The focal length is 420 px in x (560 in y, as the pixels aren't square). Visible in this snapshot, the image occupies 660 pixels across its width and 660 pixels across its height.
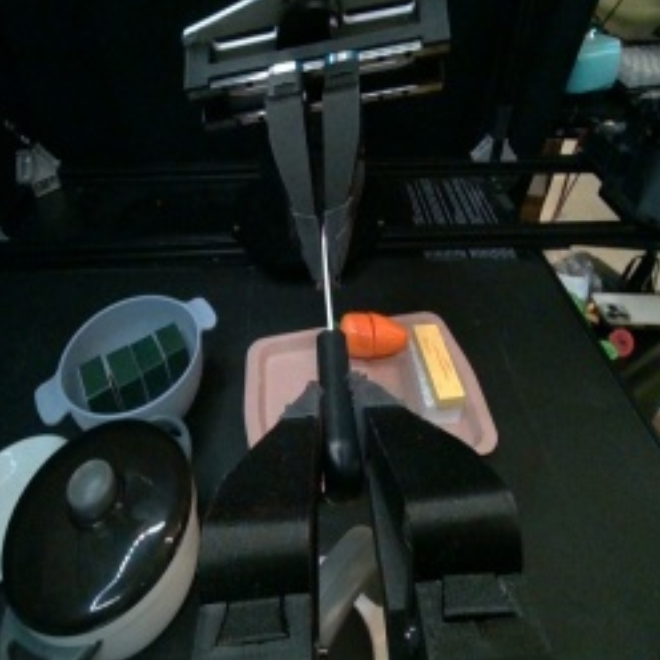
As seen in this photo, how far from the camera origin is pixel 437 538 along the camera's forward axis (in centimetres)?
7.1

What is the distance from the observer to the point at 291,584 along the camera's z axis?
0.231ft

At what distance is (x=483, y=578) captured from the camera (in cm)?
7.1

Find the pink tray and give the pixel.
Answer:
(286, 387)

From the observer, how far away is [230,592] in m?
0.070

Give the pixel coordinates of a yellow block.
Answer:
[437, 360]

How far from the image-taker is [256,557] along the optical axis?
70mm

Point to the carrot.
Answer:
(373,331)
